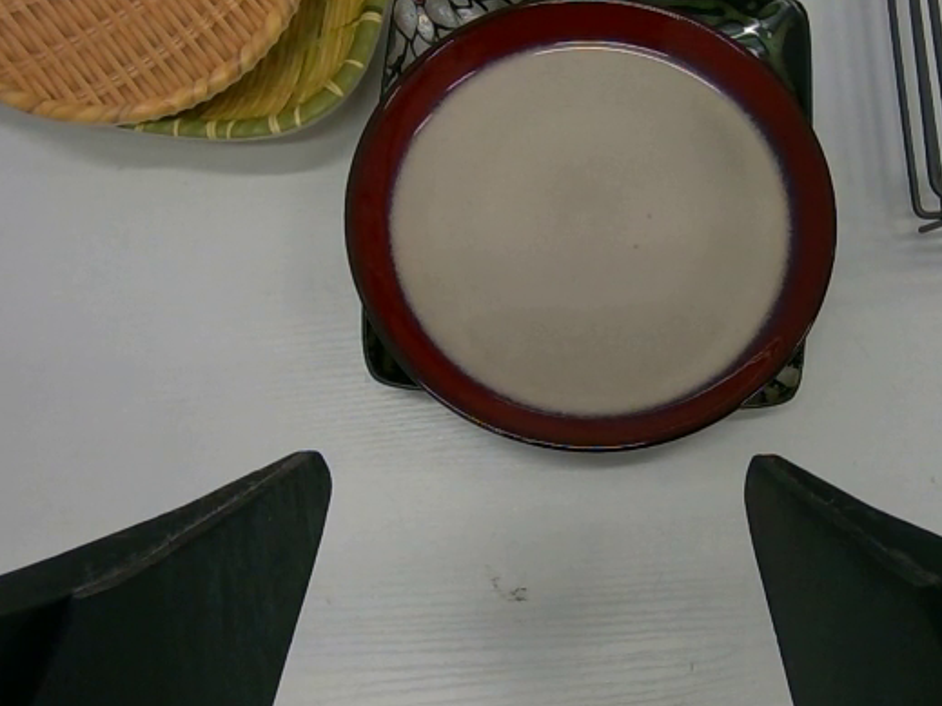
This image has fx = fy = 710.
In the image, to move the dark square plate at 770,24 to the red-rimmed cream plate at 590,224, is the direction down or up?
Down.

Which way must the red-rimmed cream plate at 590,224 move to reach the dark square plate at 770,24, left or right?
Right.

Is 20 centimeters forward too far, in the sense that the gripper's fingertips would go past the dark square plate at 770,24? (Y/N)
N.

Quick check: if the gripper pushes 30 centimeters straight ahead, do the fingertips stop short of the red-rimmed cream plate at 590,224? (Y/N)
N.

